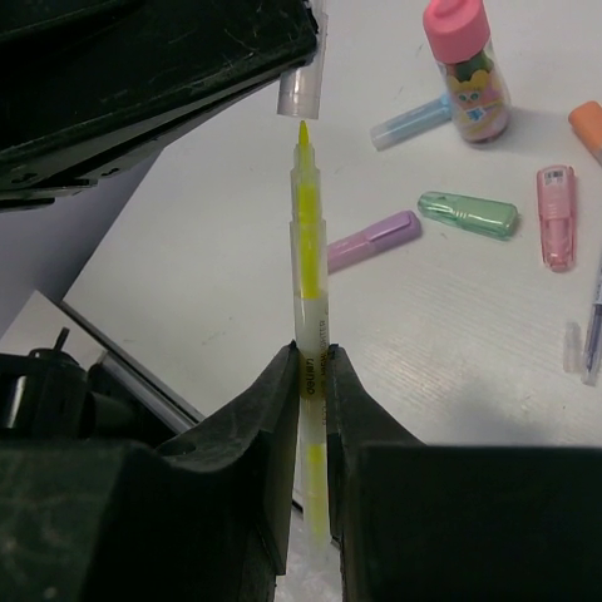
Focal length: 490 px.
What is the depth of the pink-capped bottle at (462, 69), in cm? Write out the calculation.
Actual span ≈ 3.9 cm
Opposite edges: (442, 75), (494, 61)
Apparent span = √((494 − 442)² + (75 − 61)²) = 54 px
Distance = focal length × actual span ÷ apparent span = 490 × 3.9 ÷ 54 = 35.4 cm
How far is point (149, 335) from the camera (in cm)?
52.4
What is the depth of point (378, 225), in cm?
43.0
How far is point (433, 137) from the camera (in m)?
0.457
